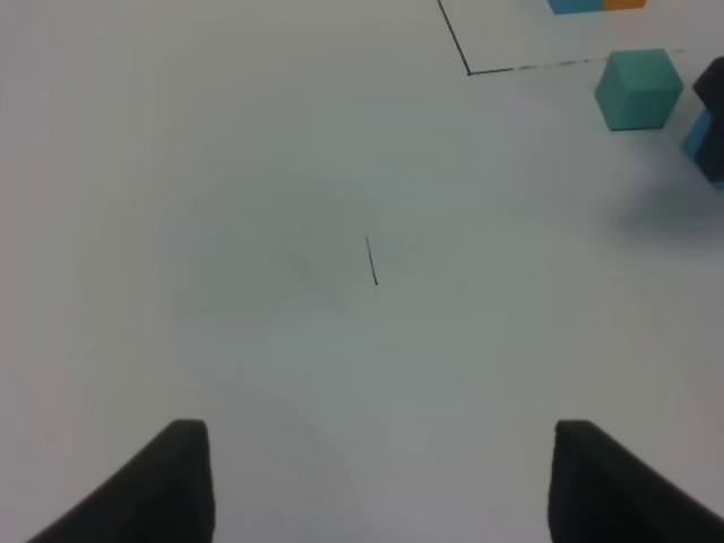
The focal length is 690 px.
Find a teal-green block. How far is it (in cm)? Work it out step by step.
Location: (639, 89)
Opposite edges: (595, 92), (682, 87)
Size in the image = √((682 − 595)² + (92 − 87)²) = 87 px
Physical size ≈ 5.8 cm
Distance = focal length × physical size ÷ size in the image = 690 × 5.8 ÷ 87 = 46.0 cm
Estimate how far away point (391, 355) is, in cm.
37.1
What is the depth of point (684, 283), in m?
0.40
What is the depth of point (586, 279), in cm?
40.0
